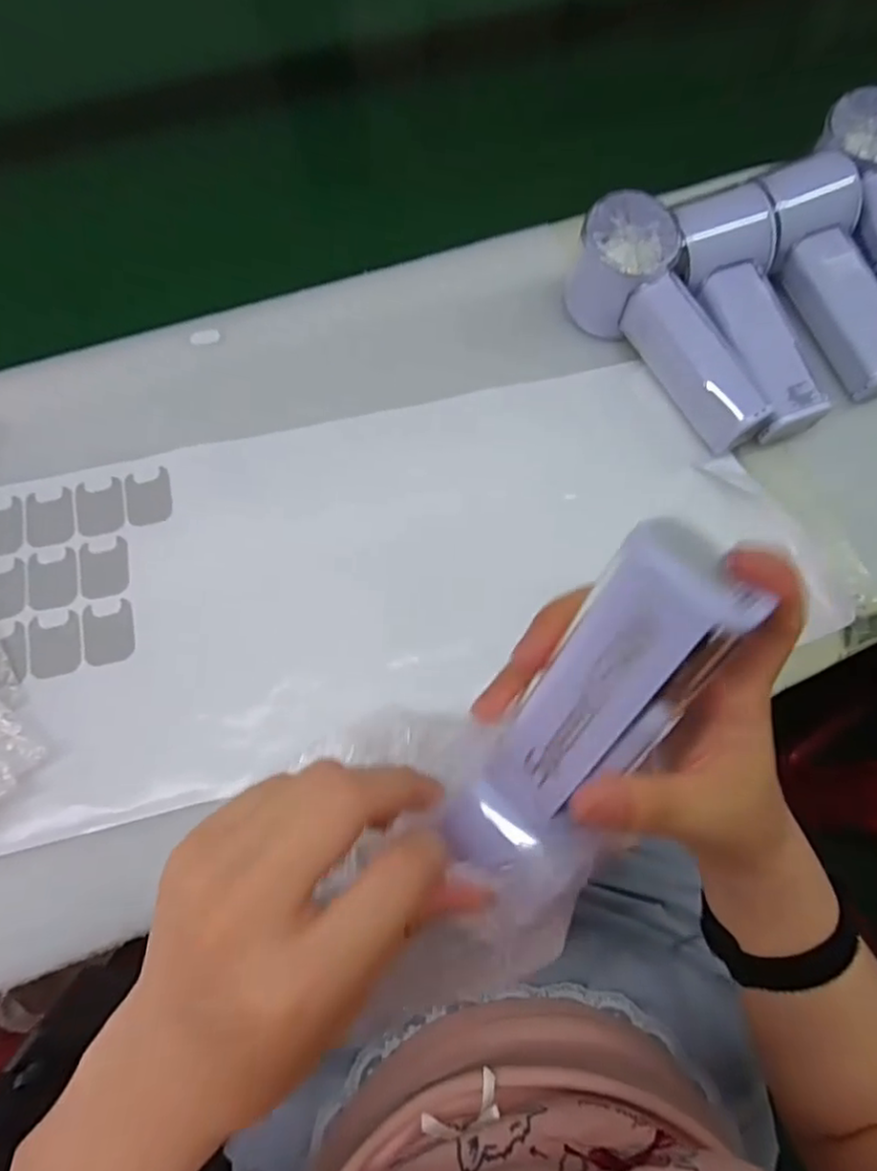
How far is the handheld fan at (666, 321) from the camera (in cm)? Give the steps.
Edge pixels: (599, 199), (725, 454)
Actual span ≈ 16.5 cm
Span in pixels = √((725 - 599)² + (454 - 199)²) = 284 px
Focal length ≈ 630 px
Depth = focal length · actual span / span in pixels = 630 · 16.5 / 284 = 36.6 cm
